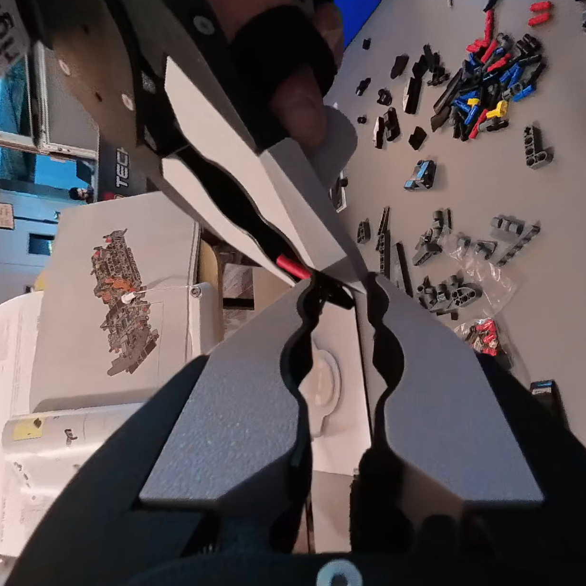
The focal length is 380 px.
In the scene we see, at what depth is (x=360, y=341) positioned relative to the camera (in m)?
0.44

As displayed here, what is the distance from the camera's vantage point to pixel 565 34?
256 mm

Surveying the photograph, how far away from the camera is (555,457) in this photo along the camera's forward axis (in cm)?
6.1

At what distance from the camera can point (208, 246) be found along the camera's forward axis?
1.447 feet

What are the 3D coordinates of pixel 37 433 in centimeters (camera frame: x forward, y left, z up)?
(40.2, 24.5, -14.2)

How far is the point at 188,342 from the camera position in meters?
0.40

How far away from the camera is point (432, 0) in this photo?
377 mm

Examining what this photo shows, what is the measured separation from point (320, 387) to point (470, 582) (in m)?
0.46

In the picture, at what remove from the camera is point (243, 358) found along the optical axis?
0.310 feet

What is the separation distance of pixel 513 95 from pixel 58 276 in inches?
19.54

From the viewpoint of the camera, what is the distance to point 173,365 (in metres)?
0.40

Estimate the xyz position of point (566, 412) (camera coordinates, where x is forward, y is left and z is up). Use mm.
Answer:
(229, -183, -81)

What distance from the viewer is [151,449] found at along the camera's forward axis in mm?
73

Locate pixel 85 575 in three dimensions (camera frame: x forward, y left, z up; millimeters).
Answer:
(55, 29, -40)
